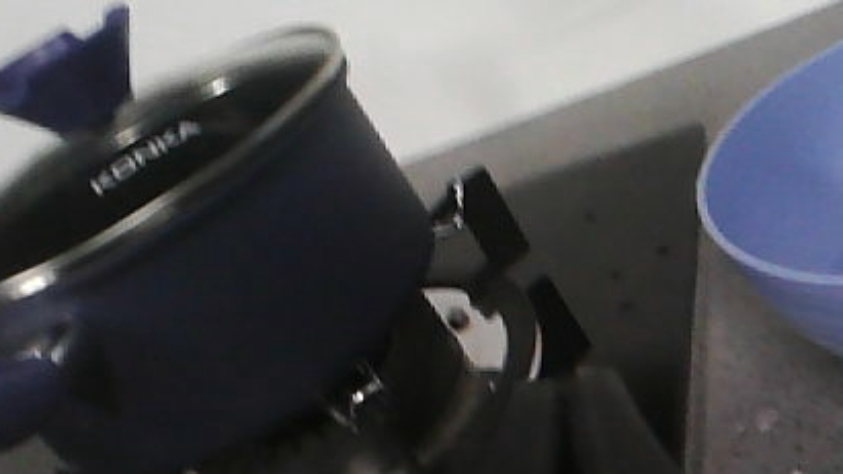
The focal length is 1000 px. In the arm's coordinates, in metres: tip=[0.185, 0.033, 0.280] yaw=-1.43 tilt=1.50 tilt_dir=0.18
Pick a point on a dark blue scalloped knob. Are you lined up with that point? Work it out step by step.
Dark blue scalloped knob: at (64, 85)
Spot straight below the gripper: below the image
Offset right in the image: about -0.157 m
Offset up in the image: about 0.214 m
Image right, in the arm's axes = (cos(yaw), sin(yaw)) = (cos(-1.43), sin(-1.43)) = (0.140, -0.990)
Image up, in the arm's axes = (-sin(yaw), cos(yaw)) = (0.990, 0.140)
Move = offset right * image right + offset up * image up = -0.157 * (0.140, -0.990) + 0.214 * (0.990, 0.140) = (0.190, 0.185) m
Target = tip + move = (0.185, 0.033) + (0.190, 0.185) = (0.375, 0.218) m
Distance to move = sqrt(0.190^2 + 0.185^2) = 0.265 m
Lined up (within 0.02 m)? 0.265 >= 0.02, so no
